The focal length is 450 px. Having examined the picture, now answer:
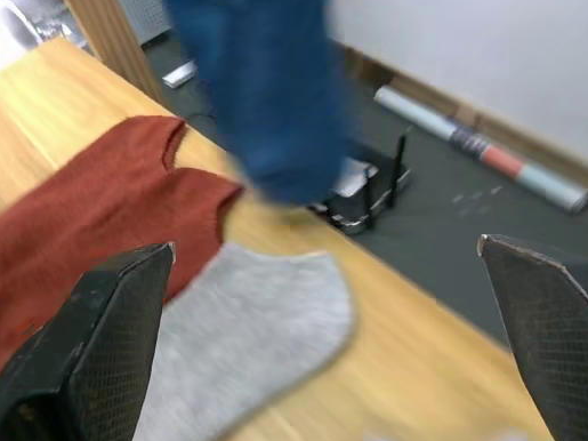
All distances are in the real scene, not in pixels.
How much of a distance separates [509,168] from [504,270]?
1.131 meters

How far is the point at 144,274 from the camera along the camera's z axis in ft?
0.283

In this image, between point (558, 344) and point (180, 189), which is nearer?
point (558, 344)

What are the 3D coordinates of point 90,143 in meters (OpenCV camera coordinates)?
(-0.180, -0.068, 0.388)

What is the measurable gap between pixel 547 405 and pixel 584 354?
17 mm

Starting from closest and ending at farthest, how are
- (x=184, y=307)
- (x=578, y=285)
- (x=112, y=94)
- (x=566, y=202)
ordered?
(x=578, y=285)
(x=184, y=307)
(x=112, y=94)
(x=566, y=202)

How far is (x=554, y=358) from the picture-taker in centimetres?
7.7

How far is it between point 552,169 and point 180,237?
1079mm

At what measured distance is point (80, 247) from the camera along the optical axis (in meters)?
0.317

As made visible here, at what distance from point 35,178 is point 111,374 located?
1.189 ft

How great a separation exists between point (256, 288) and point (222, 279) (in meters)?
0.023

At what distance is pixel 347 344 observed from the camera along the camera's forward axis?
244mm

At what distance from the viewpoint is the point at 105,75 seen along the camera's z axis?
0.451 m

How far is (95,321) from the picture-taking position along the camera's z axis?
67 mm

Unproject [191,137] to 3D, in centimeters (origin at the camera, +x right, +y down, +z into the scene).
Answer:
(-8.4, -6.8, 36.2)

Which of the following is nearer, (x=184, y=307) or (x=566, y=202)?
(x=184, y=307)

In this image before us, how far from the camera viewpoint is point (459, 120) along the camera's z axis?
122.4cm

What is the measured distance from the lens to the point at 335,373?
9.32 inches

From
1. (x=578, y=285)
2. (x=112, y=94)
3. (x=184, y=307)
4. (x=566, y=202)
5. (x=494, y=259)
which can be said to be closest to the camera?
(x=578, y=285)

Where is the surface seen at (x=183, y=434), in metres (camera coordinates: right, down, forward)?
(-0.056, 0.108, 0.226)

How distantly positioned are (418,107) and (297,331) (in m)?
1.128

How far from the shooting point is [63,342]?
0.064 metres

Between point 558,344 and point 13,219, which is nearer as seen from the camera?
point 558,344
